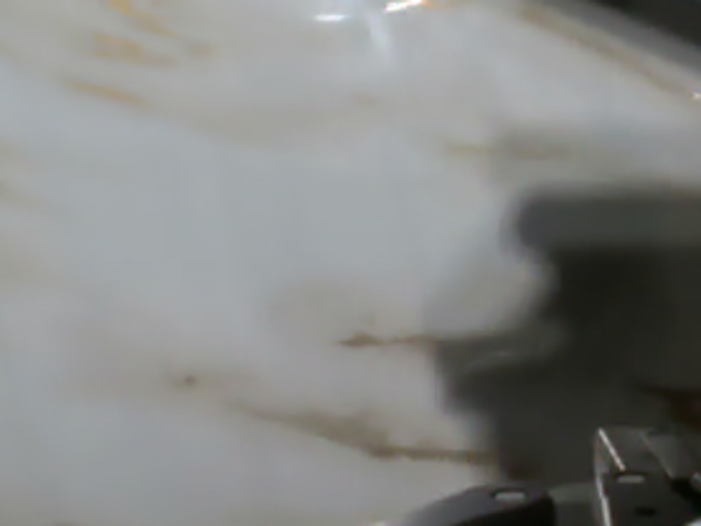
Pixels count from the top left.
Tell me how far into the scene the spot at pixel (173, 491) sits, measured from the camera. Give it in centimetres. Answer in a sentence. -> The spot at pixel (173, 491) sits 50.8 centimeters from the camera.
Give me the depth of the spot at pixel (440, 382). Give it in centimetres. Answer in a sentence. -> The spot at pixel (440, 382) has a depth from the camera of 49.3 centimeters.
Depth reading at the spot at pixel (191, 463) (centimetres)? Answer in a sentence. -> The depth of the spot at pixel (191, 463) is 50.5 centimeters.
